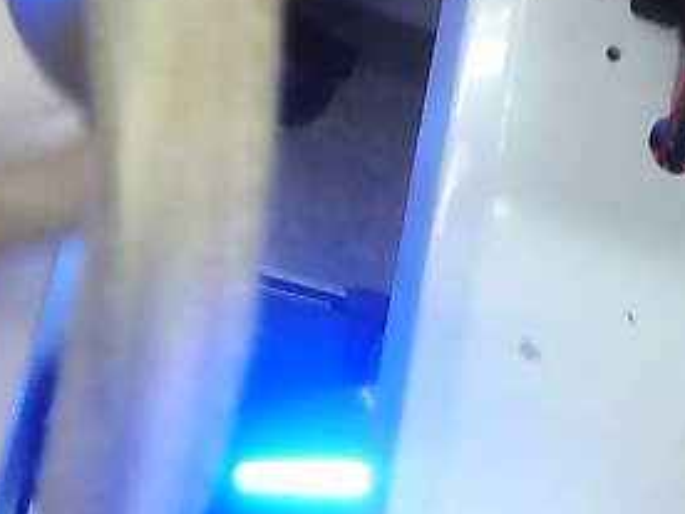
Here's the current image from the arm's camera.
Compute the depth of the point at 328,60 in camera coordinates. 1.110 m.
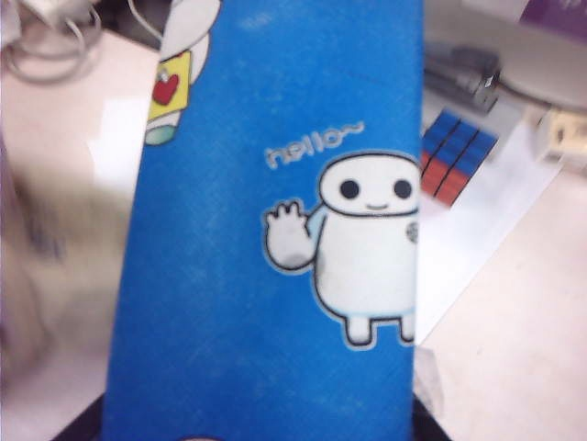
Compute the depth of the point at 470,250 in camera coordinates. 0.395 m.
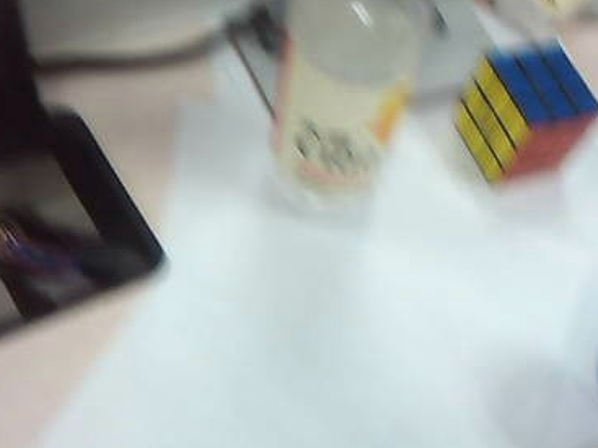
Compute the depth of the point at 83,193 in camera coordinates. 0.408 m.
